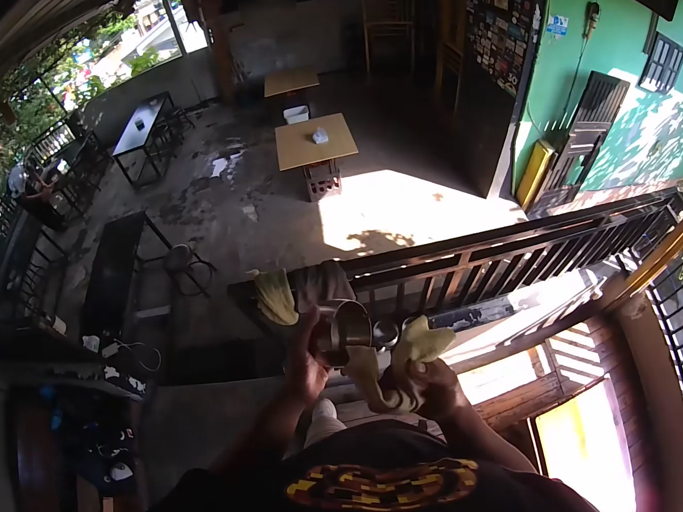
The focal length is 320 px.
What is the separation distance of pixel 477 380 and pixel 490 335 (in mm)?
325

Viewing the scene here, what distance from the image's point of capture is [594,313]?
4.555ft

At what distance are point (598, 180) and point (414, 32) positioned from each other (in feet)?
8.388

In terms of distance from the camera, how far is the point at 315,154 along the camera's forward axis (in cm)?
220.6

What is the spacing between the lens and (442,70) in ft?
8.693

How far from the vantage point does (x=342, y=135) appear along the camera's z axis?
2322 millimetres

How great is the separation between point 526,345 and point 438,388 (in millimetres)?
1460

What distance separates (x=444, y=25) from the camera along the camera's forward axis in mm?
2135

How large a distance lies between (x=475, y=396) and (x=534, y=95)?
1.923m

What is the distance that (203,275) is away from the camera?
237.3 centimetres

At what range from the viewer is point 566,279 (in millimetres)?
1248

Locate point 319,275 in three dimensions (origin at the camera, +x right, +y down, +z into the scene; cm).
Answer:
(-5.7, 5.1, 81.0)

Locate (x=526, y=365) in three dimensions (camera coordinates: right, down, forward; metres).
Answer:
(0.959, 0.570, 1.367)

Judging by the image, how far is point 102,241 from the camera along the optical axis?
1981mm

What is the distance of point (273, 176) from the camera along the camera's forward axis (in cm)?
298.8

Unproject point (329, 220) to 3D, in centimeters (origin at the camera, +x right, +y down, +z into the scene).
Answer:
(-10.2, -29.8, 262.5)
